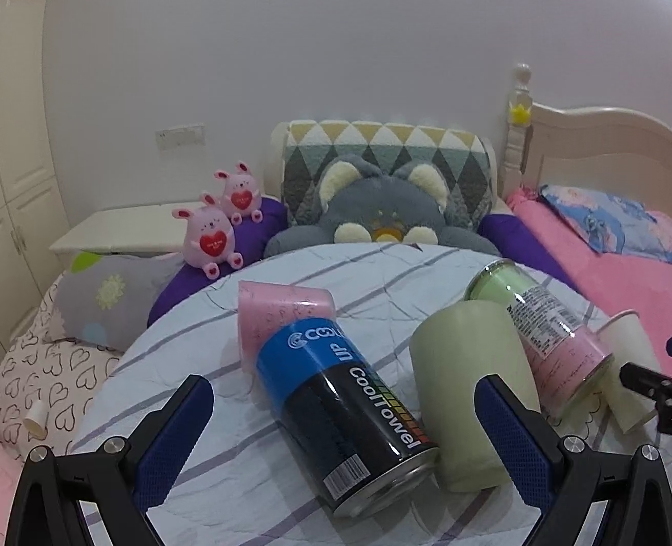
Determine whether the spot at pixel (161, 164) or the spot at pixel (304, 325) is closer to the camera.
The spot at pixel (304, 325) is closer.
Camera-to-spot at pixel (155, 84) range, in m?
Close to 0.949 m.
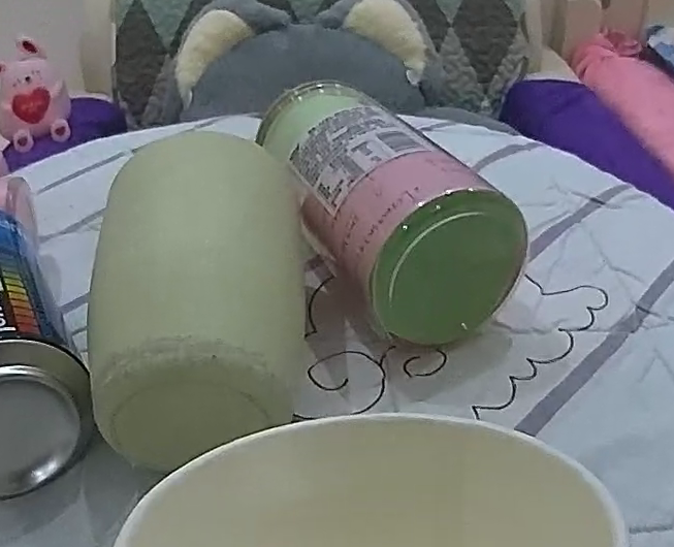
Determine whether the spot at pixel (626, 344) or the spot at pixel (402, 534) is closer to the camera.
The spot at pixel (402, 534) is closer.
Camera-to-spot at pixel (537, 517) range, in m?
Close to 0.083 m.
